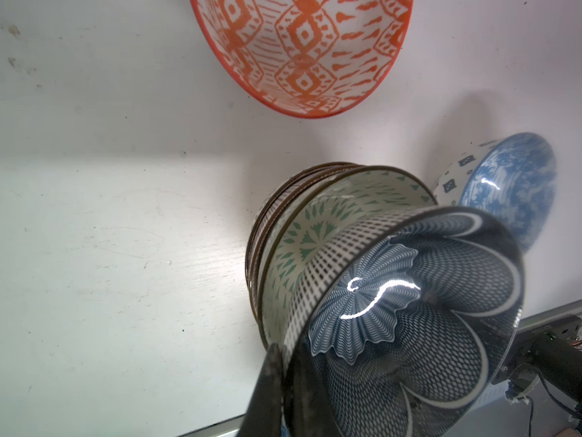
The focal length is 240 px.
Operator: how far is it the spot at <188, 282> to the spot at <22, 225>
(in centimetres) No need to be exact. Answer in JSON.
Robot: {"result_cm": 10}
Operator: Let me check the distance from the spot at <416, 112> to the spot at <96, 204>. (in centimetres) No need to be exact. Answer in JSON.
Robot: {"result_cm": 26}
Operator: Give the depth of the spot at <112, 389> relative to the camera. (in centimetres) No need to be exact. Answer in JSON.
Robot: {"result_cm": 20}
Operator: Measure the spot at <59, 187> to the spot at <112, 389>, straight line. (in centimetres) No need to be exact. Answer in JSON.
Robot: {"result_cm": 15}
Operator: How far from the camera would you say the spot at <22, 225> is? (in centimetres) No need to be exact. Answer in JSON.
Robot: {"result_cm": 15}
